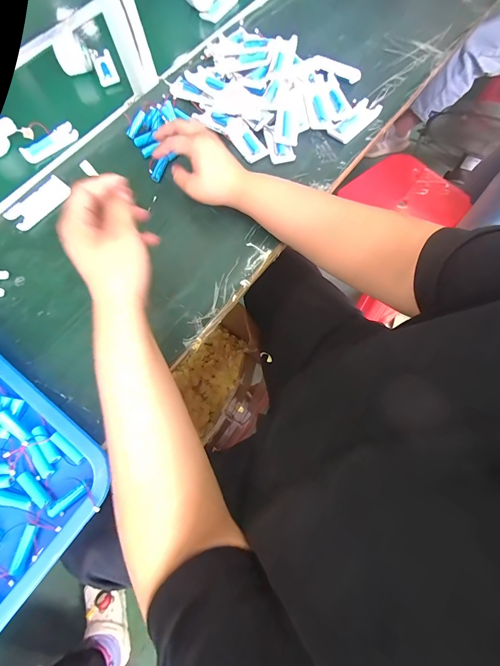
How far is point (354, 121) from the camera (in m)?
0.523
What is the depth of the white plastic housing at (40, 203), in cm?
49.8
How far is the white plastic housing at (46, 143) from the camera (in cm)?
56.0
